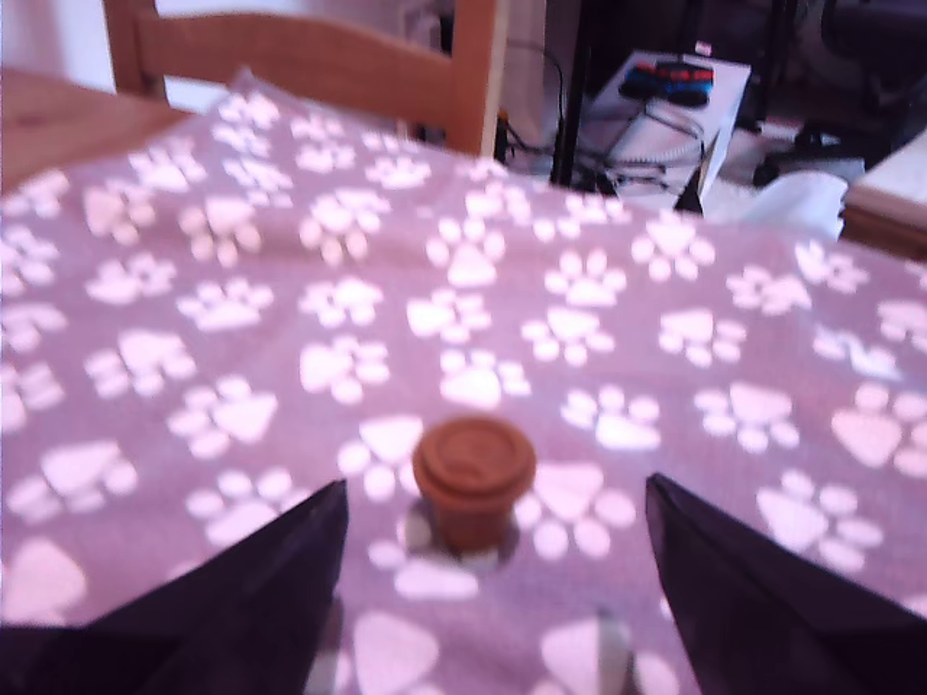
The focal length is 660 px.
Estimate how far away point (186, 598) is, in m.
0.087
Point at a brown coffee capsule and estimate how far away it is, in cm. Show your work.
Position in the image: (474, 464)
Endpoints: (455, 420), (505, 534)
Span in pixels = sqrt((505 - 455)**2 + (534 - 420)**2) = 124 px
Physical span ~ 3.2 cm
Depth = focal length * physical span / span in pixels = 660 * 3.2 / 124 = 17.0 cm
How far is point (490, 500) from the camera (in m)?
0.154
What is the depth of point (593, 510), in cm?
18.4
